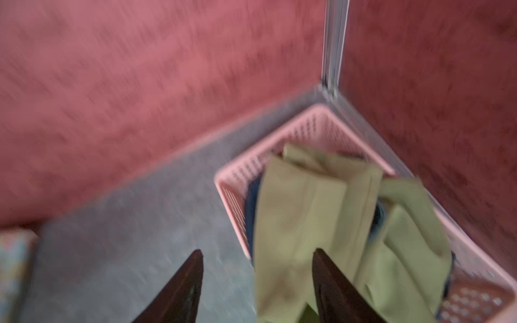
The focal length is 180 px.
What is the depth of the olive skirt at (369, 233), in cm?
23.8
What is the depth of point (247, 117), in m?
0.525
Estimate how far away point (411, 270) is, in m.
0.229
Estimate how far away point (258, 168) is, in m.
0.386
